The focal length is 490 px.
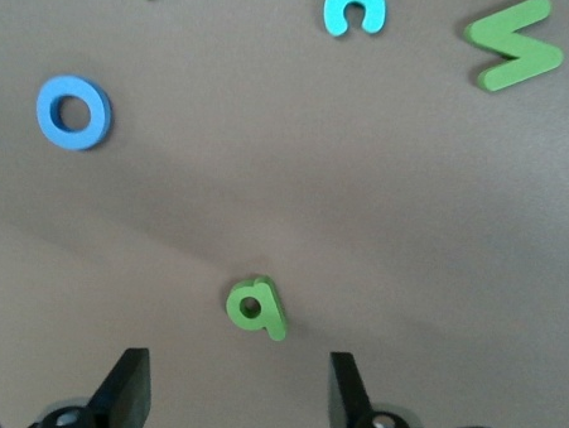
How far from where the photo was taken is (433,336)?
0.810 ft

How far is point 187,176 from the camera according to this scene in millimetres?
227

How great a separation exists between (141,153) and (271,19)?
8.4 centimetres

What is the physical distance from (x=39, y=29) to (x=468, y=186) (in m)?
0.203

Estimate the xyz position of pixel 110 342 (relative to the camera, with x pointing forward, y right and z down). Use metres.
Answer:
(0.256, -0.092, 0.068)

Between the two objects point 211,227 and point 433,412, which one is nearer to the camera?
point 211,227

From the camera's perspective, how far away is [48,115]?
214 mm

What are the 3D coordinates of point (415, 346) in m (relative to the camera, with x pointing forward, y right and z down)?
(0.249, 0.066, 0.067)

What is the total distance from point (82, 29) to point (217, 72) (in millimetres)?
62

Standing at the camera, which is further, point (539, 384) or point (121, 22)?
point (539, 384)

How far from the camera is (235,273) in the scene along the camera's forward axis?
24.1 cm

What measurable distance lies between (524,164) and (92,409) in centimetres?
19.6

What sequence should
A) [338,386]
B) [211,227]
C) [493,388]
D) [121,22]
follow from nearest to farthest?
[338,386], [121,22], [211,227], [493,388]

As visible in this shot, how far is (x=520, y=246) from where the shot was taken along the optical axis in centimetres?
23.1

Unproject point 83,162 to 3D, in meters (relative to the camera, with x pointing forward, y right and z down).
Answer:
(0.226, -0.094, -0.024)

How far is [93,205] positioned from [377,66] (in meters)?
0.146

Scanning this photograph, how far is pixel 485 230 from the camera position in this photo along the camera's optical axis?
0.229 meters

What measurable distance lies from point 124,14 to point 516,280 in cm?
21.7

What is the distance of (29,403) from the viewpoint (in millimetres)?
270

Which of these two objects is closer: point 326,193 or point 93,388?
point 326,193

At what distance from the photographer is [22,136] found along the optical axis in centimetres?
22.4

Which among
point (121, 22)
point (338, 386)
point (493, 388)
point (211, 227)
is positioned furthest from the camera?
point (493, 388)

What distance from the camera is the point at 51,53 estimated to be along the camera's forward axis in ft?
0.696
